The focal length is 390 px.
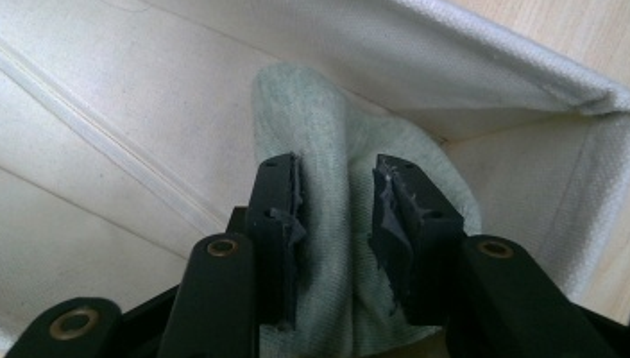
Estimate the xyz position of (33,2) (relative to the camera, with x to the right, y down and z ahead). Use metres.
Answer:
(-0.130, -0.081, 0.171)

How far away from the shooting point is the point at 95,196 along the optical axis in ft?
0.565

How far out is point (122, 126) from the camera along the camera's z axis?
0.565 ft

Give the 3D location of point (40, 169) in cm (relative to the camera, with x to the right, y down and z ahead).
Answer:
(-12.5, -0.4, 17.1)

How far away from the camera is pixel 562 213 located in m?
0.083

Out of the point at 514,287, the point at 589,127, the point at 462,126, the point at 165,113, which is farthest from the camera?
the point at 165,113

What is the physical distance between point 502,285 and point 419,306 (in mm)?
24

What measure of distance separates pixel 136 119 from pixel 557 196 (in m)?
0.162

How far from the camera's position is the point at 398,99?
13.9cm

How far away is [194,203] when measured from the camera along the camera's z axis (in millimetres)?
174

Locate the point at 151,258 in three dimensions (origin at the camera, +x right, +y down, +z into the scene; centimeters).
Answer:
(-7.2, 3.5, 16.9)

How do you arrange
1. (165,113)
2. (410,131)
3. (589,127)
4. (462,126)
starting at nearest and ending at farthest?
(589,127) < (462,126) < (410,131) < (165,113)

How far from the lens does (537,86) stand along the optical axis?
3.36 inches

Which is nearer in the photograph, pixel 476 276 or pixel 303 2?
pixel 476 276

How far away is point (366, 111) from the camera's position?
0.562 feet

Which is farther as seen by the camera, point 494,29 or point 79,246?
point 79,246

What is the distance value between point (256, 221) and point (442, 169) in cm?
6.9

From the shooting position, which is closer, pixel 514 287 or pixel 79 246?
pixel 514 287

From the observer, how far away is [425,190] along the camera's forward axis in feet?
0.288

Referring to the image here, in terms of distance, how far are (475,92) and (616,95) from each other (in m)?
0.032

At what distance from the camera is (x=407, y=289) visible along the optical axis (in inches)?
3.28

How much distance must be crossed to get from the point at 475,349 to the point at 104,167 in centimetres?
16.4
